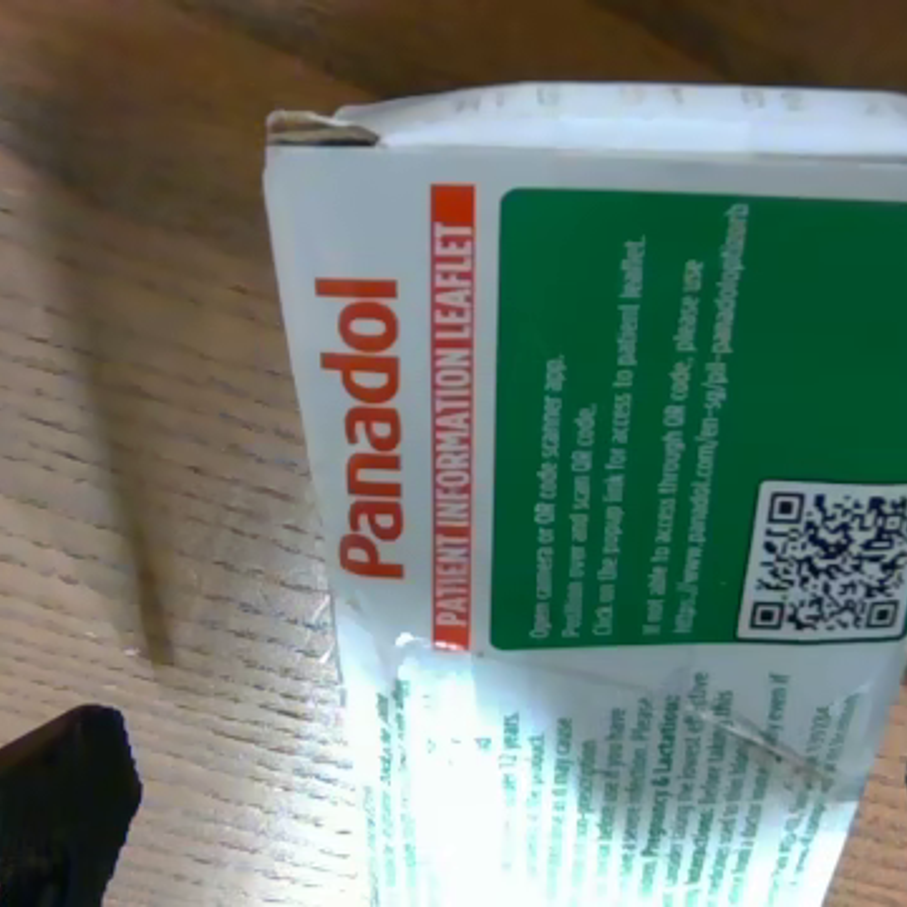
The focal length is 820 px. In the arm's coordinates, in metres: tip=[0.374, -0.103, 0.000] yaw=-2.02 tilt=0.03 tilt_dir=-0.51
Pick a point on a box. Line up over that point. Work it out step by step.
Box: pixel (661, 298)
Where the gripper would land: (494, 744)
Gap right in the image ~ 0.011 m
Gap up in the image ~ 0.058 m
Image right, in the arm's axes = (cos(yaw), sin(yaw)) = (cos(-2.02), sin(-2.02)) = (-0.434, -0.901)
Image up, in the arm's axes = (-sin(yaw), cos(yaw)) = (0.901, -0.434)
Move = gap right * image right + gap up * image up = 0.011 * (-0.434, -0.901) + 0.058 * (0.901, -0.434) = (0.047, -0.035) m
Goal = tip + move = (0.374, -0.103) + (0.047, -0.035) = (0.421, -0.138) m
Distance to move = sqrt(0.047**2 + (-0.035)**2) = 0.059 m
Lined up to begin with (within 0.02 m)? 0.059 >= 0.02, so no
